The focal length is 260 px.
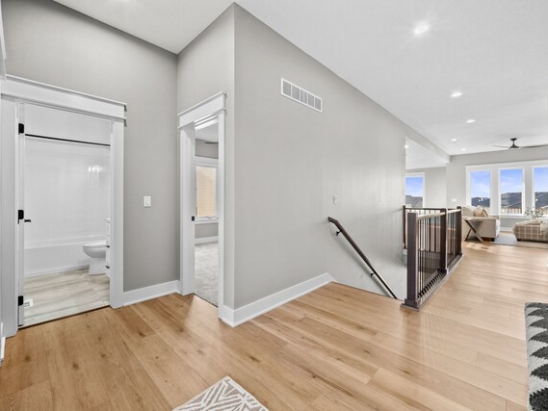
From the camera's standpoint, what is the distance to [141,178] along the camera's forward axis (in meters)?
2.98

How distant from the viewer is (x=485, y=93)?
167 inches

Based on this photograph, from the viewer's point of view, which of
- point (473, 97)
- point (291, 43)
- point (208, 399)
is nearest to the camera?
point (208, 399)

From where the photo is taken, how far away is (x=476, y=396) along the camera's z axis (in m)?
1.42

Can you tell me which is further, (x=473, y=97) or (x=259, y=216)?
(x=473, y=97)

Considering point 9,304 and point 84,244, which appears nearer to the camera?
point 9,304

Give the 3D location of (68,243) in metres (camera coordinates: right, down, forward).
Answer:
(-3.52, 0.65, 4.60)

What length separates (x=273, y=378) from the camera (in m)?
1.66

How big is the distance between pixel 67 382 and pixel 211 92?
2.56 metres

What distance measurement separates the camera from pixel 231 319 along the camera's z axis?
2.37 metres

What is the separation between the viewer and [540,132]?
6504 mm

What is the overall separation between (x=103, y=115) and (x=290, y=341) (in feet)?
9.18

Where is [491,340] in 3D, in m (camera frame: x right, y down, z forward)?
(1.73, 1.07, 1.98)

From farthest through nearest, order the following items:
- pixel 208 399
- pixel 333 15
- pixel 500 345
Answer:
pixel 333 15, pixel 500 345, pixel 208 399

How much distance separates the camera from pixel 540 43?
2859 mm

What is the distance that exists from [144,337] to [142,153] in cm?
190

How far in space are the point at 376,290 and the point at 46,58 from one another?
5.39 meters

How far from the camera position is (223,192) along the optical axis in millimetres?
2481

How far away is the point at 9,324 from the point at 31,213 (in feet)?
9.87

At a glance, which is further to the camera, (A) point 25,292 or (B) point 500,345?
(A) point 25,292

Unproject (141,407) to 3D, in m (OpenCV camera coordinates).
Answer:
(-0.73, 1.12, 1.47)

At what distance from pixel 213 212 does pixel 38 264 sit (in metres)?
3.91

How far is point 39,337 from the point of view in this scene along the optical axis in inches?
86.8
